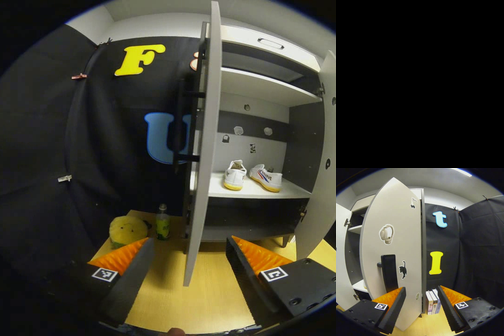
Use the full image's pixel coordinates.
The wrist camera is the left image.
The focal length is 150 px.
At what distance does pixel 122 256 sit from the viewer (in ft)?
0.347

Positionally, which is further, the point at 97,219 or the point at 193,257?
the point at 97,219

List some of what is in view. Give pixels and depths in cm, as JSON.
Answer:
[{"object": "cabinet", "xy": [264, 88], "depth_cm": 43.1}]

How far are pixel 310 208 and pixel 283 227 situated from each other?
16.1 centimetres

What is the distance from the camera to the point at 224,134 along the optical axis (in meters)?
0.647

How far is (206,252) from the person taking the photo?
0.501 meters

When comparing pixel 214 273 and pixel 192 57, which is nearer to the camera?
pixel 214 273

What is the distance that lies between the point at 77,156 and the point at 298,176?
1.189 meters

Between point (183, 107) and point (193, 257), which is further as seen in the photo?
point (183, 107)

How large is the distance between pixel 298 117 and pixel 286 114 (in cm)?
8.7

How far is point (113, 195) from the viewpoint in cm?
87.4

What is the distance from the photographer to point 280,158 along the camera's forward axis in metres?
0.610

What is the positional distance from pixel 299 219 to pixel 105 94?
1230 millimetres

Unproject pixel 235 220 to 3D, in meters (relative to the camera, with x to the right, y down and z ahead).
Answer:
(0.281, 0.256, 0.548)

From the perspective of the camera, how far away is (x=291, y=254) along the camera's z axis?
0.377 meters

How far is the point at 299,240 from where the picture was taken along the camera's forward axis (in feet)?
1.132

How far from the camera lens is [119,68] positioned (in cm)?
70.2

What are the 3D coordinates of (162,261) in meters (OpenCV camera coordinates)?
(-0.037, 0.395, 0.455)
